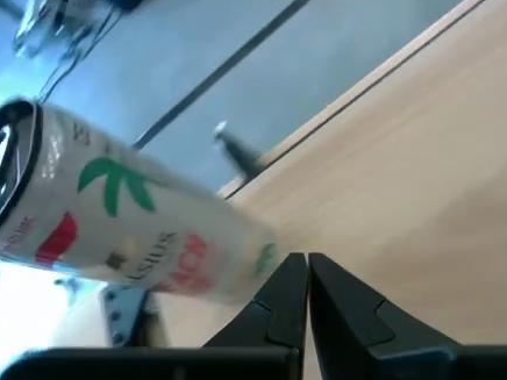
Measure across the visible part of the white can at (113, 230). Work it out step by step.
True size ≈ 5.2 cm
Edge pixels: (103, 280), (130, 148)
Size in the image = sqrt((130 - 103)^2 + (280 - 148)^2) = 135 px
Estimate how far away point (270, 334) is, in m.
0.061
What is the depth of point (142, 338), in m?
0.305
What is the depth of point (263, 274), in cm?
20.9
